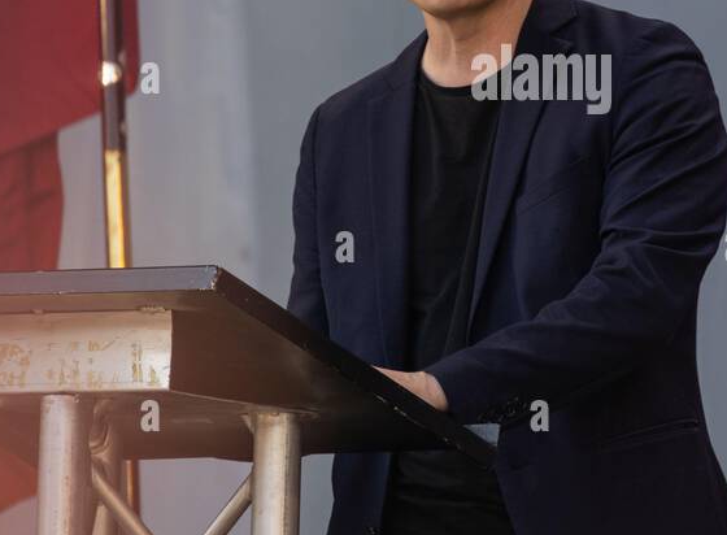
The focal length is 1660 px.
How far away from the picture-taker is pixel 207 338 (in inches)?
59.4

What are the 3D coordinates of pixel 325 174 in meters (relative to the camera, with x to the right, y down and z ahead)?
(-0.06, -0.15, 2.67)

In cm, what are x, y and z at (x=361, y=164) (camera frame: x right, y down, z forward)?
(0, -16, 261)

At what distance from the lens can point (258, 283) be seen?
11.7 ft

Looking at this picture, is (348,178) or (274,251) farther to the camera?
(274,251)

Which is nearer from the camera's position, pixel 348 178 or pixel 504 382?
pixel 504 382

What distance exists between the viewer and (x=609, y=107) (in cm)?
247

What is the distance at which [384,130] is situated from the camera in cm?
258

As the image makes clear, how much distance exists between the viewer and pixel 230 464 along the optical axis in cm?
353

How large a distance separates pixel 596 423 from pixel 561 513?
0.14 metres

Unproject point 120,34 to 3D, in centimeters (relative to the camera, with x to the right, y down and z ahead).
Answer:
(-52, -50, 358)

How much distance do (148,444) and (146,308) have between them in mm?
498

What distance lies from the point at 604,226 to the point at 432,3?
488 millimetres

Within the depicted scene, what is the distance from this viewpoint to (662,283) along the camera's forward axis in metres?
2.27

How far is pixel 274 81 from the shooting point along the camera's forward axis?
3.51 m

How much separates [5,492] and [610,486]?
67.7 inches

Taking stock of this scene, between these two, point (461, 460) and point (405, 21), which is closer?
point (461, 460)

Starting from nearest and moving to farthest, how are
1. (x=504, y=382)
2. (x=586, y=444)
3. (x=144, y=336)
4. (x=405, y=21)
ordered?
(x=144, y=336), (x=504, y=382), (x=586, y=444), (x=405, y=21)

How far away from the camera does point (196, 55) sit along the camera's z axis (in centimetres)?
355

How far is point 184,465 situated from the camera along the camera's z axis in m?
3.58

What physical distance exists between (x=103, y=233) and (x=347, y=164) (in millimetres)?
1097

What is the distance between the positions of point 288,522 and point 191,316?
10.9 inches

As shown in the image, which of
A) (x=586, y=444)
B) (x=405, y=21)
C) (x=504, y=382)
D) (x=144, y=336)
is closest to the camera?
(x=144, y=336)
